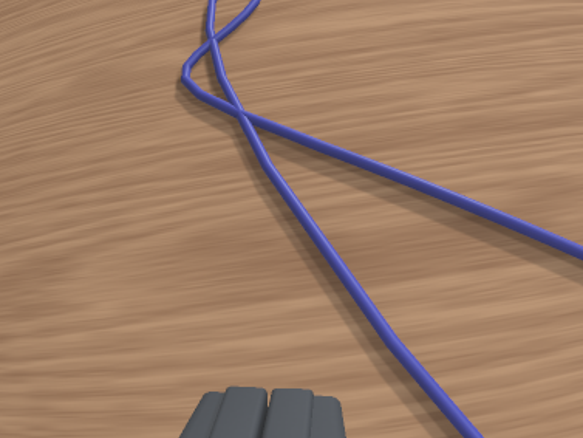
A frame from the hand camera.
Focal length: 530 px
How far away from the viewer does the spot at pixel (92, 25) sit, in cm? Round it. Approximately 22 centimetres.
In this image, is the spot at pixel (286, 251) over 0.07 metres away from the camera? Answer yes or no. Yes.
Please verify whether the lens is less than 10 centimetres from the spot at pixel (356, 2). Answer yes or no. No.
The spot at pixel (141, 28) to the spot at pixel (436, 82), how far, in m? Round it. I get 0.13 metres.
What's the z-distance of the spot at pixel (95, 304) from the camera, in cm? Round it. Roughly 14 centimetres from the viewpoint.
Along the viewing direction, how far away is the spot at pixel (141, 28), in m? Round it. Maybe 0.21 metres.
